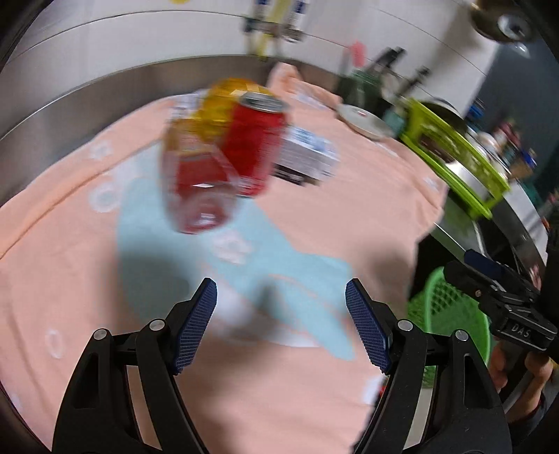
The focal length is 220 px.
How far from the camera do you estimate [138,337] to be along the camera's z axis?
61 millimetres

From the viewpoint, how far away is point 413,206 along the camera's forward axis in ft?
1.205

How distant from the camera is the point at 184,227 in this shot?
19.9 cm

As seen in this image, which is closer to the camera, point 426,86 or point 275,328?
point 275,328

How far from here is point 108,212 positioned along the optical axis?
189 mm

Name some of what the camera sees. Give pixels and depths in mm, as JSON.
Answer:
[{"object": "red can", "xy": [257, 147], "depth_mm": 200}, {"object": "red label", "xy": [197, 185], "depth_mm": 163}]

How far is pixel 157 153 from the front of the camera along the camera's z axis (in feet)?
0.884

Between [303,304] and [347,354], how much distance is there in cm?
6.8

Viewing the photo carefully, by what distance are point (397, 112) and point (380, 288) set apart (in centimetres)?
59.9

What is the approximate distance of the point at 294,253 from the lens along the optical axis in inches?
9.05

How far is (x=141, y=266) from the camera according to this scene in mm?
169

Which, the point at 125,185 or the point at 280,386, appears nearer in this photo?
the point at 280,386

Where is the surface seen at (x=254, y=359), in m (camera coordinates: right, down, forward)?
(-0.022, 0.110, 0.152)

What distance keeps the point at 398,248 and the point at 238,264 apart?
226 mm

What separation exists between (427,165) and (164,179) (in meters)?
0.611

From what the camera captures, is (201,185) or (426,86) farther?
(426,86)

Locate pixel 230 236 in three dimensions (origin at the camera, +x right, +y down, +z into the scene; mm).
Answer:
(-53, 12, 220)

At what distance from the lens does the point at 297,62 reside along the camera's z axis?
57.8 centimetres
